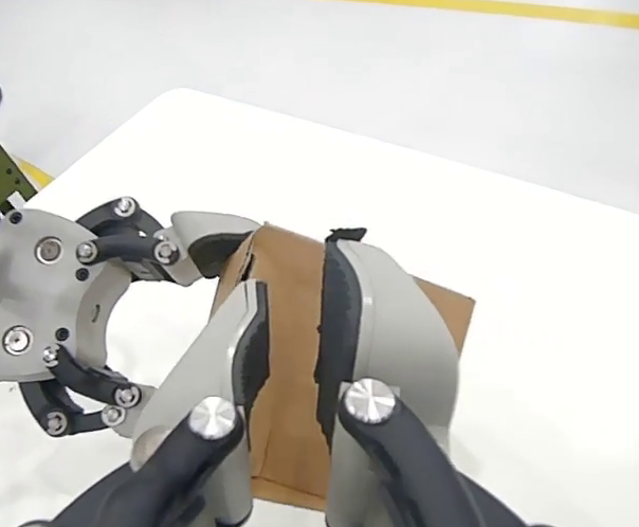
Question: Distance of point column 75, row 359 from camera < 400 mm?
(A) No
(B) Yes
Answer: (B) Yes

Question: Nearer to camera: point column 588, row 431, or point column 536, row 176?
(A) point column 588, row 431
(B) point column 536, row 176
Answer: (A) point column 588, row 431

Question: depth from camera for point column 308, row 163
(A) 222 mm
(B) 107 mm
(C) 457 mm
(D) 52 mm
Answer: (C) 457 mm

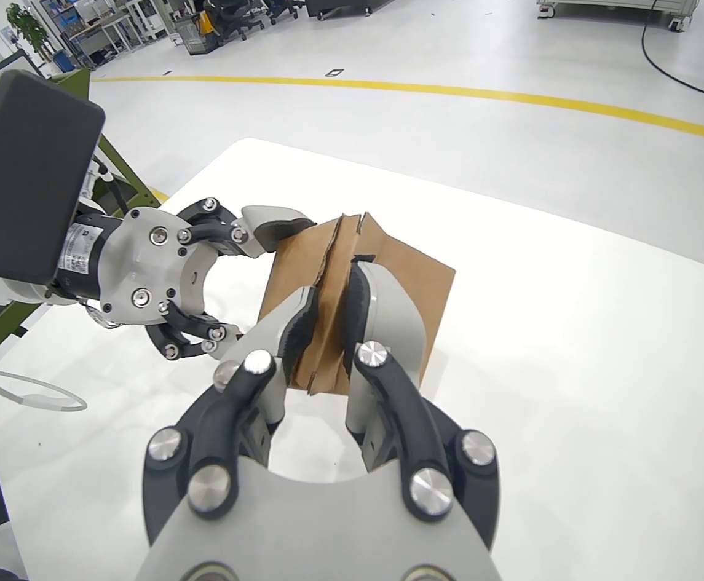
Question: Distance of point column 528, row 77 from camera < 800 mm?
(A) Yes
(B) No
Answer: (B) No

Question: Nearer to camera: point column 114, row 321, or point column 328, row 374?
(A) point column 328, row 374
(B) point column 114, row 321
Answer: (A) point column 328, row 374

Question: depth from camera for point column 45, row 219
(A) 42 mm
(B) 20 mm
(C) 87 mm
(D) 10 mm
Answer: (C) 87 mm

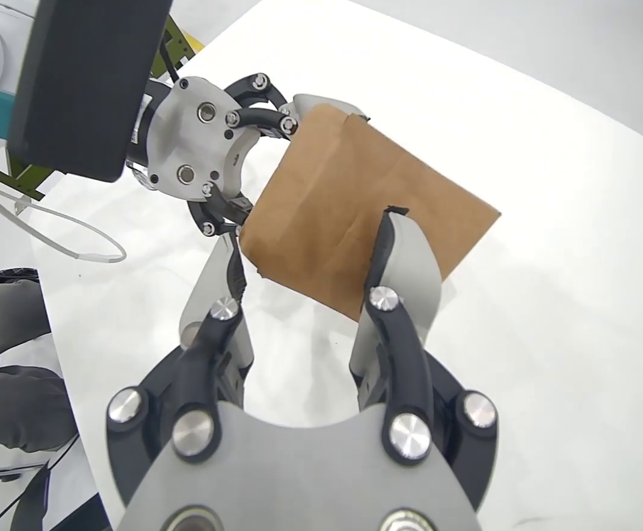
Question: Distance of point column 266, row 286 from camera < 400 mm?
(A) Yes
(B) No
Answer: (A) Yes

Question: Nearer to camera: point column 519, row 354, or point column 306, row 173?
(A) point column 519, row 354
(B) point column 306, row 173
Answer: (B) point column 306, row 173

Question: depth from camera for point column 396, row 334
(A) 40 mm
(B) 81 mm
Answer: (B) 81 mm

